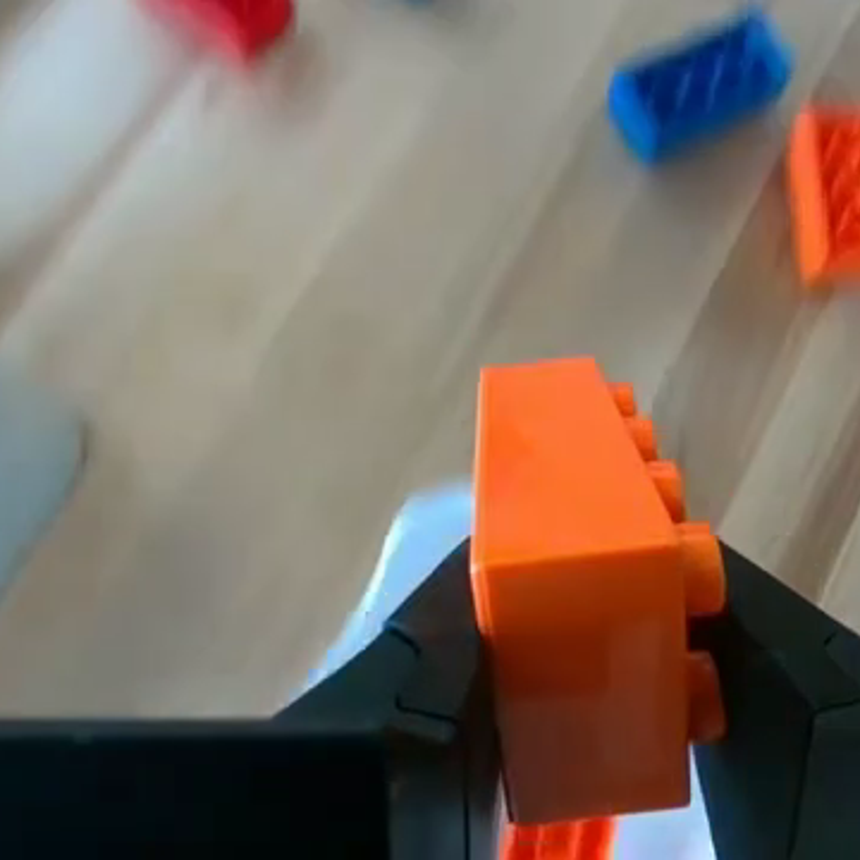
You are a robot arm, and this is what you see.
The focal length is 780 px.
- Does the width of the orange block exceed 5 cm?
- No.
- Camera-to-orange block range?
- Approx. 7.4 cm.
